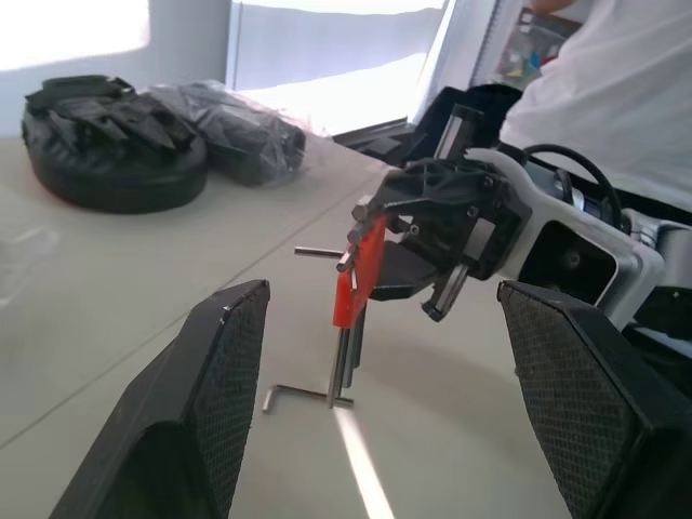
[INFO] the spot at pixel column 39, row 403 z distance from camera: 27.1 centimeters.
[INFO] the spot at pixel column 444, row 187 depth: 18.1 centimeters.
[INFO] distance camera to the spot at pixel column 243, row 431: 8.0 centimeters.
